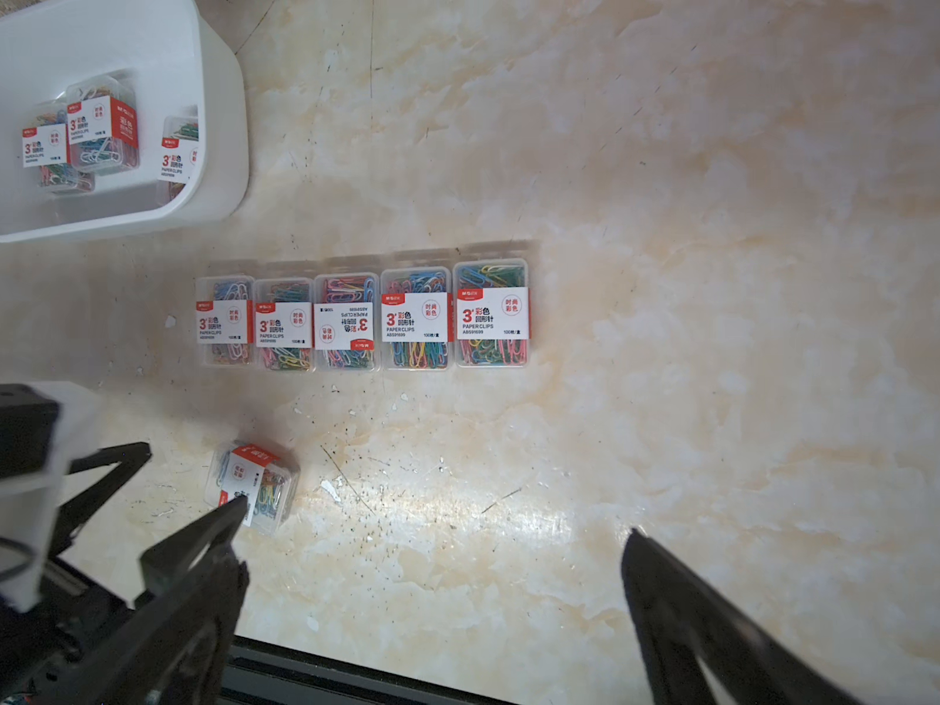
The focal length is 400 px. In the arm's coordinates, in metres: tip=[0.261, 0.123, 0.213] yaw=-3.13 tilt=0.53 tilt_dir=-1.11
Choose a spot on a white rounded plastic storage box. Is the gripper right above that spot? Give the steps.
White rounded plastic storage box: at (149, 42)
Spot straight below the gripper: (502, 417)
Gap right in the image ~ -0.292 m
Gap up in the image ~ 0.283 m
Image right, in the arm's axes = (cos(yaw), sin(yaw)) = (cos(-3.13), sin(-3.13)) = (-1.000, -0.012)
Image up, in the arm's axes = (-sin(yaw), cos(yaw)) = (0.012, -1.000)
Move = gap right * image right + gap up * image up = -0.292 * (-1.000, -0.012) + 0.283 * (0.012, -1.000) = (0.295, -0.279) m
Goal = tip + move = (0.261, 0.123) + (0.295, -0.279) = (0.556, -0.156) m
Distance to move = sqrt(0.295**2 + (-0.279)**2) = 0.406 m
Lined up (within 0.02 m)? 0.406 >= 0.02, so no
